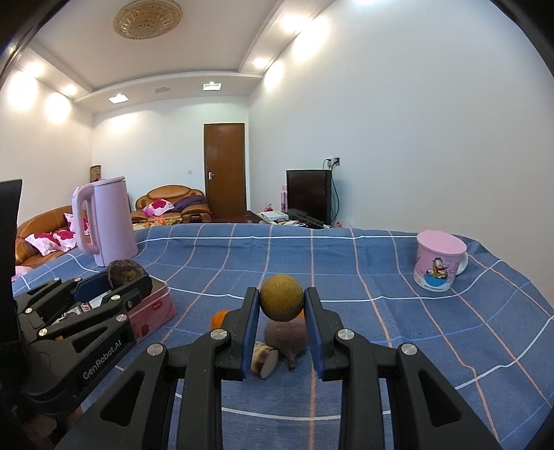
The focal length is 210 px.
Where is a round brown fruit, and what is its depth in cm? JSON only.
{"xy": [281, 296], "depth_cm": 10.9}
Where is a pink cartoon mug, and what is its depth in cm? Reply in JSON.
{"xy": [441, 253], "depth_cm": 26.7}
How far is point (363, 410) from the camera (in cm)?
3.9
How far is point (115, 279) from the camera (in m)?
0.137
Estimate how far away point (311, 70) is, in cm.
167.8
